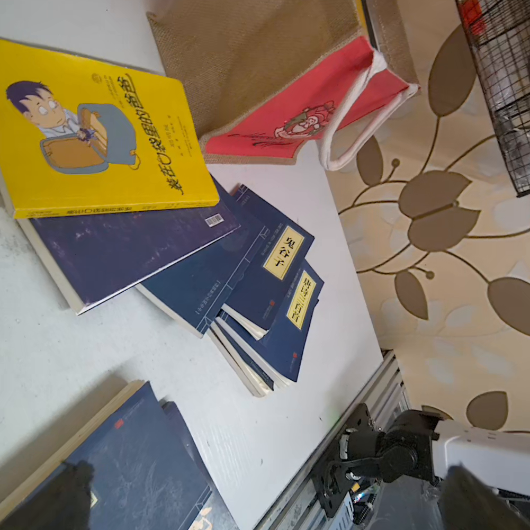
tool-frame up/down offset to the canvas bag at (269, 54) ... 4.8 inches up
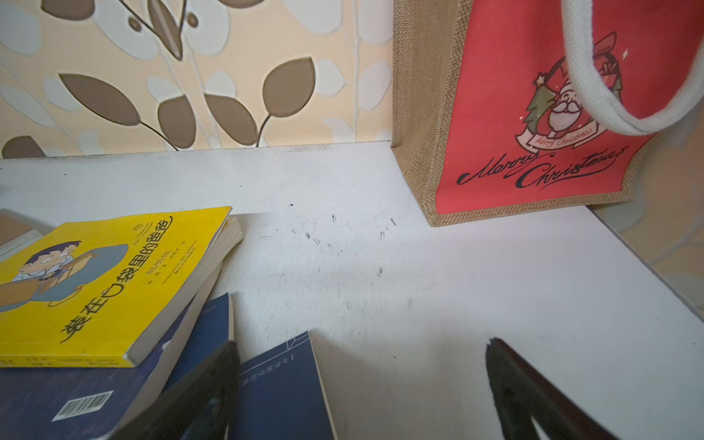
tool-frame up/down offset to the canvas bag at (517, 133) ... 1.9 inches up
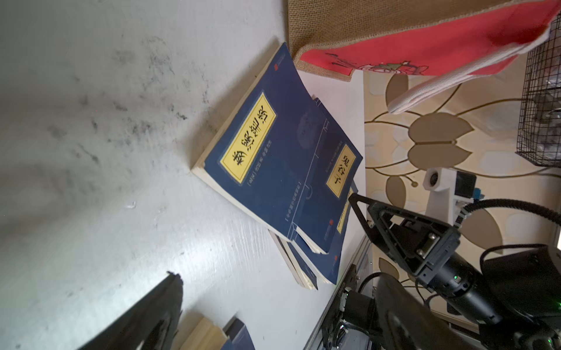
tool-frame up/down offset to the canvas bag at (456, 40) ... 4.5 inches up
